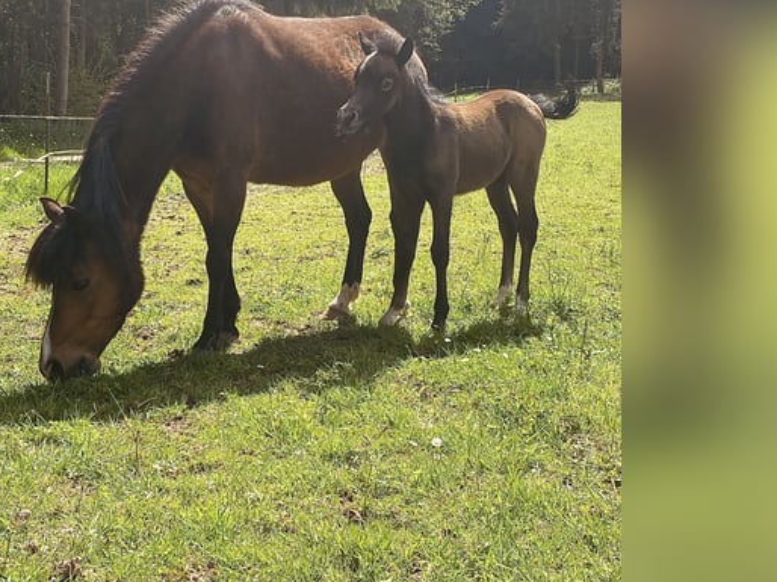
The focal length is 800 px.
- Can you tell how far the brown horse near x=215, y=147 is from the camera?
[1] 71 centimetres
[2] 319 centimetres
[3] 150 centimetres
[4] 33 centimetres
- 2
